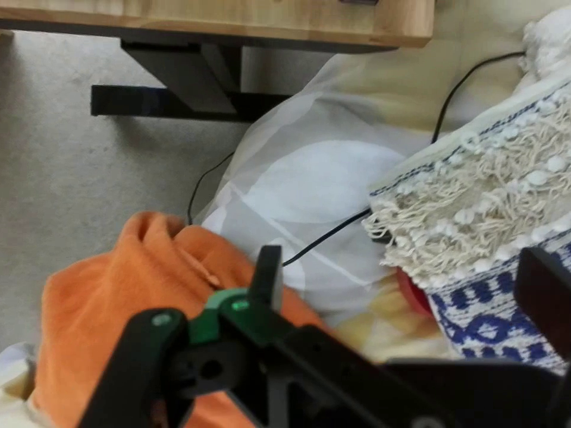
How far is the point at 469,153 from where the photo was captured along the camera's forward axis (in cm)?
36.1

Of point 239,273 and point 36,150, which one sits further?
point 36,150

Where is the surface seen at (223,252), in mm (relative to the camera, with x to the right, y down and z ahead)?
(-68, 43, 486)

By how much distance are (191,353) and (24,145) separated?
1280mm

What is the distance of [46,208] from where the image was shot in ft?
3.947

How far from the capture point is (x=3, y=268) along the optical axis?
122.4 centimetres

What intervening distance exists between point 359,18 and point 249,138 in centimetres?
23.5

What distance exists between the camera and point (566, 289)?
122mm

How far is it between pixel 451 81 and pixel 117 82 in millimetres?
940

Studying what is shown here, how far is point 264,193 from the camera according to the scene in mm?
504

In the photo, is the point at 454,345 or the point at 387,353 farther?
the point at 387,353

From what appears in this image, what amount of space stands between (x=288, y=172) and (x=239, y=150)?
0.134m

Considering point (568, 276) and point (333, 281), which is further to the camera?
point (333, 281)

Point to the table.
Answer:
(199,13)

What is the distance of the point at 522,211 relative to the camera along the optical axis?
34.7 cm

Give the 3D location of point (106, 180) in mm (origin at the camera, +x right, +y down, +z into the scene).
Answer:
(-471, -89, 1192)

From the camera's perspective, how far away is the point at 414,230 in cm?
35.4

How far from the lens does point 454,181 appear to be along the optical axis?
1.142 feet
